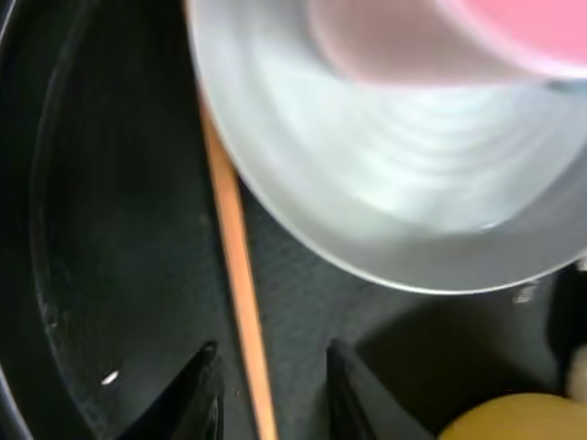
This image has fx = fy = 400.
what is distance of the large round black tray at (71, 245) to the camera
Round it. 0.14 m
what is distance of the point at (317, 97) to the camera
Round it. 0.15 m
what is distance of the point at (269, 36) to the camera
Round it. 0.14 m
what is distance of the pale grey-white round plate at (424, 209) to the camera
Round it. 0.16 m
